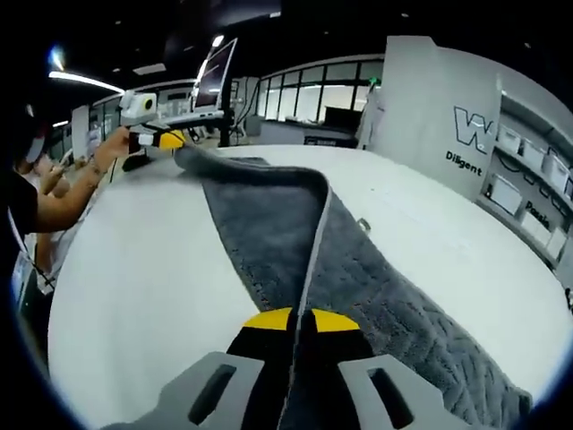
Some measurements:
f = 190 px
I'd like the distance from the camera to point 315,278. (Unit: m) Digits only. 0.151
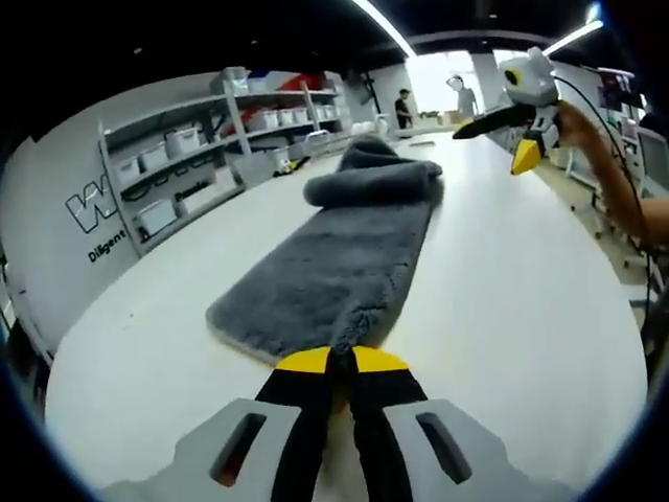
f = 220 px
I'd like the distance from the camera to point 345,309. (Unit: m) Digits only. 0.150
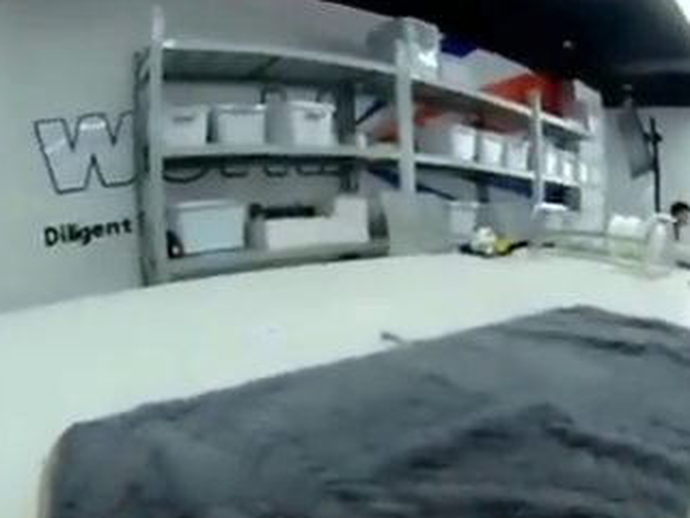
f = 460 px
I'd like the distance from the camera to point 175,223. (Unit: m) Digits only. 2.332
